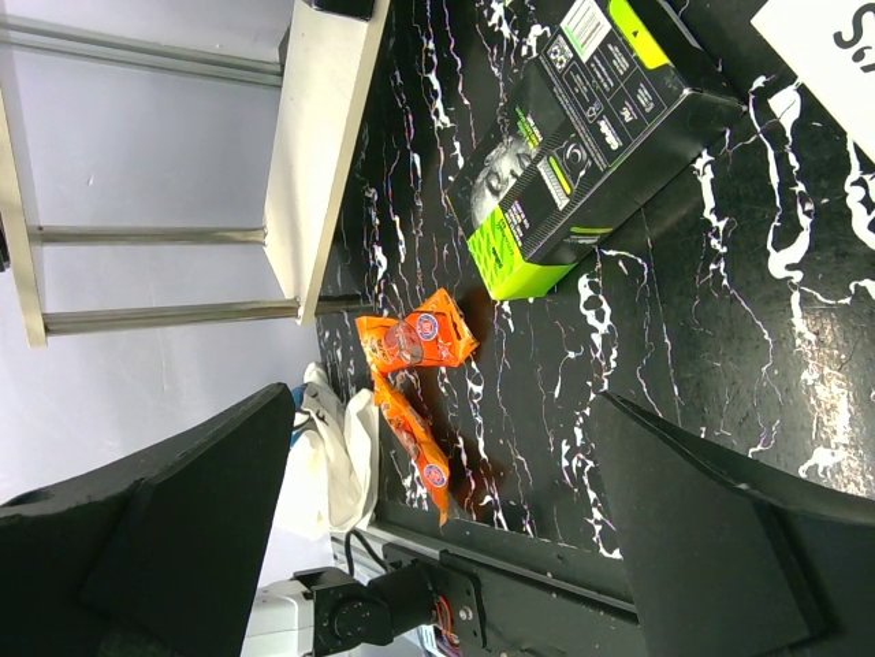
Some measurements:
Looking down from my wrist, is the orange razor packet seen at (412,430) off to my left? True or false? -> true
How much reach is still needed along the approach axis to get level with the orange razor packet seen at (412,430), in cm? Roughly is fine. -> ~20 cm
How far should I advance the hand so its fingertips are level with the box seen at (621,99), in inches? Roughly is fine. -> ~7 in
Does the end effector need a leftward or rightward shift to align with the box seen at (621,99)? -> right
